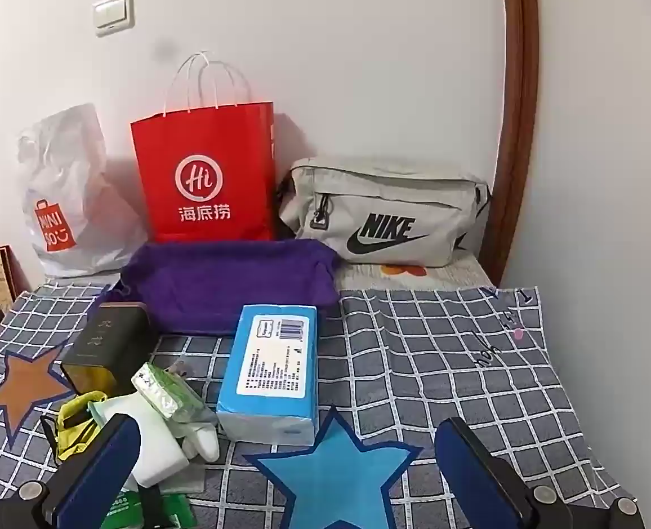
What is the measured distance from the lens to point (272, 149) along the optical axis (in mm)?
602

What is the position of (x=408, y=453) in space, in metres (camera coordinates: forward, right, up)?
(0.292, 0.085, -0.178)

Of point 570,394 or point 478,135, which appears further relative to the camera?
point 478,135

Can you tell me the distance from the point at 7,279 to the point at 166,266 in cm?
61.8

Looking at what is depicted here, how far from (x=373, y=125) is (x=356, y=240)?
246 mm

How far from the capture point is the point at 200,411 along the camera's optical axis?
0.965 feet

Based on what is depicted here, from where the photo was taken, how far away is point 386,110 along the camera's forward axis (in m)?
0.633

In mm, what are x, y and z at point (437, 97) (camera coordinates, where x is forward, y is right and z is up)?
(621, 231, 342)

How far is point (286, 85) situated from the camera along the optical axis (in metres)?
0.599

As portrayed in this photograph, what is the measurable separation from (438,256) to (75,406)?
61.1cm

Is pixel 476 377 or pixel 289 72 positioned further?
pixel 289 72

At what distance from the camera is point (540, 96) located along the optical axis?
0.544 meters

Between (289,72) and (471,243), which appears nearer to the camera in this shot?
(289,72)

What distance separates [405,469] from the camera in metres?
0.278

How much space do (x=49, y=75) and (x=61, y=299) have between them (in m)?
0.516

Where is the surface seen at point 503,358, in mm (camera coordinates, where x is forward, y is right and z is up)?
(417, 246, -117)

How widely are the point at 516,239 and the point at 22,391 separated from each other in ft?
3.130

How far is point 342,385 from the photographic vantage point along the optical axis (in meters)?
0.378

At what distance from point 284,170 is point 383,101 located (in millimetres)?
245

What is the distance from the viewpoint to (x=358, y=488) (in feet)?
0.864

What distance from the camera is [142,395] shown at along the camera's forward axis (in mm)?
251

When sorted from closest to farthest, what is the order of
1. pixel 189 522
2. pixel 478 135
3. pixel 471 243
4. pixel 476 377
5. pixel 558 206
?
pixel 189 522, pixel 476 377, pixel 558 206, pixel 478 135, pixel 471 243

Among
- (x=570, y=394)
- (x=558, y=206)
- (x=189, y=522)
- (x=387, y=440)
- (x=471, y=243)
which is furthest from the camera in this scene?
(x=471, y=243)
